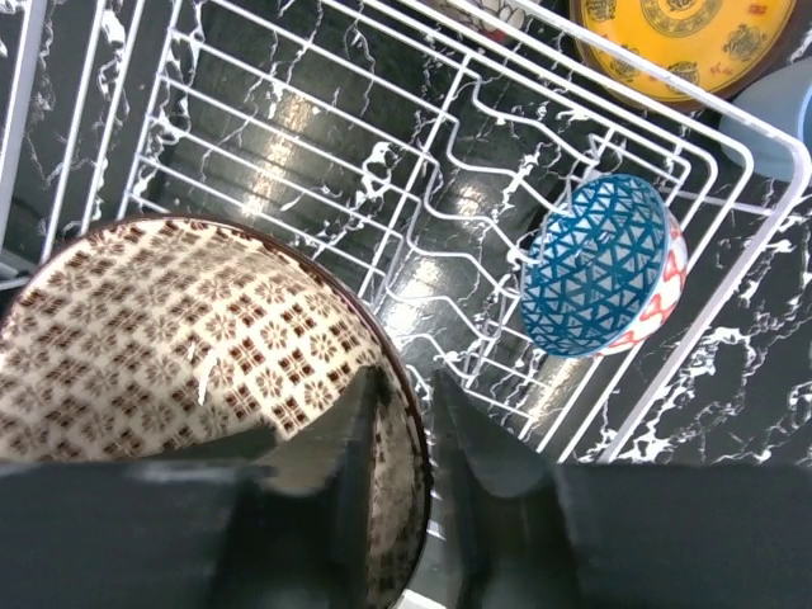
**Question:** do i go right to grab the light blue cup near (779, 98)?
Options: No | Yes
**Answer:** Yes

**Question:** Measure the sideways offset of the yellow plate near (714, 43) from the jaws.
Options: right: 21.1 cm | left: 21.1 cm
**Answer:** right: 21.1 cm

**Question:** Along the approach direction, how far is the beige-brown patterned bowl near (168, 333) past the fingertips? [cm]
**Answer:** 1.5 cm

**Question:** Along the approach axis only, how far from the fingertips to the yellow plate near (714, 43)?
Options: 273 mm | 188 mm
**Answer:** 273 mm

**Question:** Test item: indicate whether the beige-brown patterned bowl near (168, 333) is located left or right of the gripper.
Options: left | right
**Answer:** left

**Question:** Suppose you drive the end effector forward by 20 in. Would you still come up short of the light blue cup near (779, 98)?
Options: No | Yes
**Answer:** No

